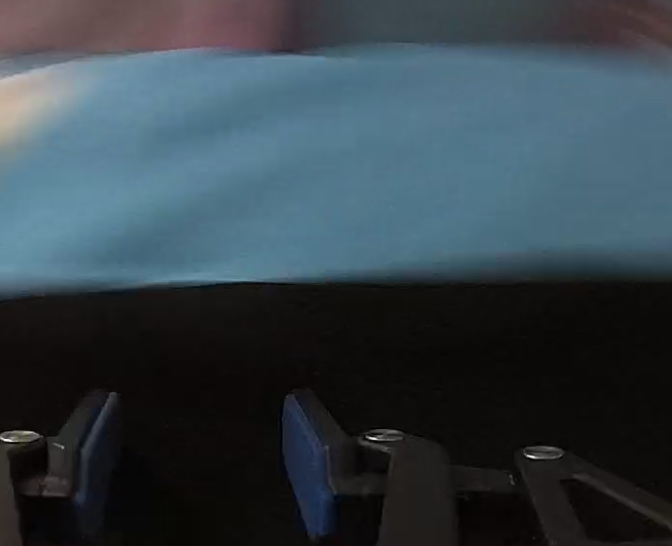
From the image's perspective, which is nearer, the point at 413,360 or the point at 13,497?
the point at 13,497

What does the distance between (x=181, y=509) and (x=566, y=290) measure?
0.129 meters

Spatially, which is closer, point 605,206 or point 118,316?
point 118,316

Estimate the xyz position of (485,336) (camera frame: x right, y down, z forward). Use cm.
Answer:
(4.2, 1.7, 19.8)

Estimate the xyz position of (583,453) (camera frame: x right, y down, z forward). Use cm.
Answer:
(6.3, 4.5, 17.3)

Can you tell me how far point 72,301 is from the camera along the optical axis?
7.70 inches

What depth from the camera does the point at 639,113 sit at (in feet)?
0.932

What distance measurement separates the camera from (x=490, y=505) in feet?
0.291

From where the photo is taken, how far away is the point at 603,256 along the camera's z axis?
0.223m

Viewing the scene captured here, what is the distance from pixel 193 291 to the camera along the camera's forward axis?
0.201 m

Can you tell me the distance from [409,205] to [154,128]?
3.81 inches

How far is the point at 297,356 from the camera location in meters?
0.189

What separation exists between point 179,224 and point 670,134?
0.197 m

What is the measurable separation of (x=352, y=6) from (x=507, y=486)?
634 mm

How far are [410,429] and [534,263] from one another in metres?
0.081

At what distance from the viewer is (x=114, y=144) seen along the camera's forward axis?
0.249 meters

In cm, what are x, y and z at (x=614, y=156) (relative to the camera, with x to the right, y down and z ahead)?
(10.6, -4.2, 26.0)

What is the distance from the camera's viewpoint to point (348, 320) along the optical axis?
19.9cm

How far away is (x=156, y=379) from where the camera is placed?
18.0 centimetres

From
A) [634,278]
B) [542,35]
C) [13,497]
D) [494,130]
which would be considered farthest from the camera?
[542,35]

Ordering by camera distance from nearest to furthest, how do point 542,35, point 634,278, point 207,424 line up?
point 207,424 → point 634,278 → point 542,35

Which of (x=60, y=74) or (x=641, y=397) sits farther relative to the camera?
(x=60, y=74)

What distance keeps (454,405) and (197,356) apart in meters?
0.067
